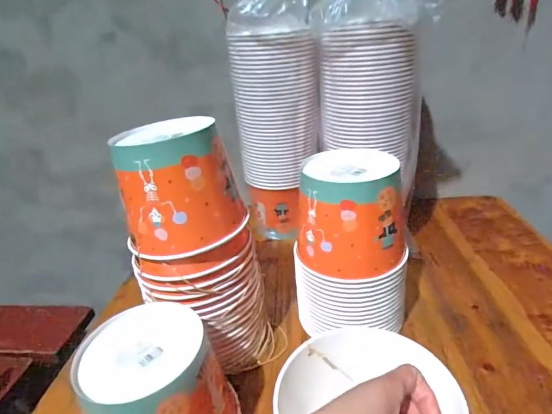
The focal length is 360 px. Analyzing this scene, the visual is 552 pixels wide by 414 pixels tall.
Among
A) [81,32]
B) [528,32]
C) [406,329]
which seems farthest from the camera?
[81,32]

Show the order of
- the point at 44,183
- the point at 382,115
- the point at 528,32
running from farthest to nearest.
the point at 44,183 > the point at 528,32 > the point at 382,115

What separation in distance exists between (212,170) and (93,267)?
102.6cm

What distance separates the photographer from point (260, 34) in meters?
0.606

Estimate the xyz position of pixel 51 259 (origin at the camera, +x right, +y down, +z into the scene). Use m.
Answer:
(-0.745, 0.174, 1.205)

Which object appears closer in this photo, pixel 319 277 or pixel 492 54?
pixel 319 277

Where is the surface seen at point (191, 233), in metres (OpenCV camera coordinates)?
(-0.100, 0.031, 0.431)

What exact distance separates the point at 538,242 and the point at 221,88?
791 mm

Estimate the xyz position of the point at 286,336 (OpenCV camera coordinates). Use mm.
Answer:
(17, 203, 570)

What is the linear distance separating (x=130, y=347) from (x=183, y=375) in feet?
0.256

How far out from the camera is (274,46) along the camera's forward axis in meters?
0.631

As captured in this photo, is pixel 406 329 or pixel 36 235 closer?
pixel 406 329

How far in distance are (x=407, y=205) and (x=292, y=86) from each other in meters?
0.318

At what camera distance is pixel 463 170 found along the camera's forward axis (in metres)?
0.889

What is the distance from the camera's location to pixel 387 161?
484 mm

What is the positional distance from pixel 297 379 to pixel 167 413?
5.07 inches

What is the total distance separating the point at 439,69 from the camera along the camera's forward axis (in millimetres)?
818

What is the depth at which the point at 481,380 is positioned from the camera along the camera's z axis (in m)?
0.473

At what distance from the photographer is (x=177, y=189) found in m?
0.408

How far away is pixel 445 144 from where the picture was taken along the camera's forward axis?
88.0 centimetres

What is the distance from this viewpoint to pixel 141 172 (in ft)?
1.313

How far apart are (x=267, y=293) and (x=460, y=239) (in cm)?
41.5

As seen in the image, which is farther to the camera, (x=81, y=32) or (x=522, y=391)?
(x=81, y=32)
